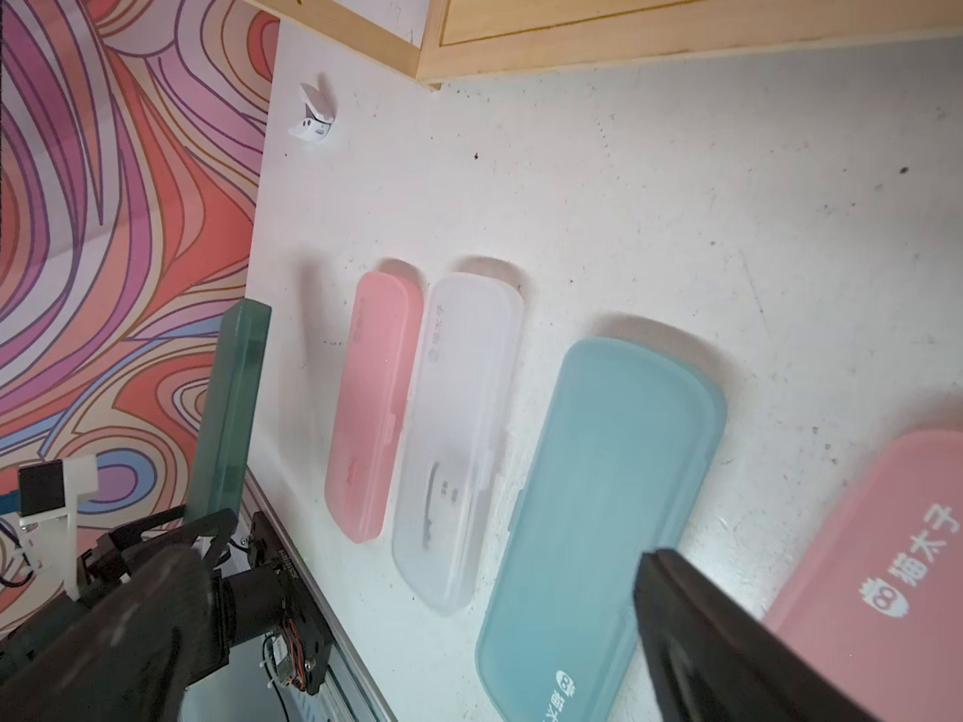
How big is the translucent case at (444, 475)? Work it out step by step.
Physical size ~ 21.5 cm
Endpoints: (423, 599), (480, 276)
Size in the image = sqrt((480 - 423)**2 + (599 - 276)**2) = 328 px
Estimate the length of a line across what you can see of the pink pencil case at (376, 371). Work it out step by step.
Physical size ~ 21.5 cm
Endpoints: (349, 538), (393, 275)
Size in the image = sqrt((393 - 349)**2 + (538 - 275)**2) = 267 px
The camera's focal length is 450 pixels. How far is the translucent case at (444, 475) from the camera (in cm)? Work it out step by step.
Depth = focal length * physical size / size in the image = 450 * 21.5 / 328 = 29.5 cm
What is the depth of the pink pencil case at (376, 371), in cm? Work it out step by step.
Depth = focal length * physical size / size in the image = 450 * 21.5 / 267 = 36.2 cm
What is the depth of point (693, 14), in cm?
18.9
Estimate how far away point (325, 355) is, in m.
0.47
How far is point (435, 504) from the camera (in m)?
0.31
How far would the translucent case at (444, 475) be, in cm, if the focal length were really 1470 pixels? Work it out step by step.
Depth = focal length * physical size / size in the image = 1470 * 21.5 / 328 = 96.4 cm
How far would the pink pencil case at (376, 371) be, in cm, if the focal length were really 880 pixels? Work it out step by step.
Depth = focal length * physical size / size in the image = 880 * 21.5 / 267 = 70.9 cm
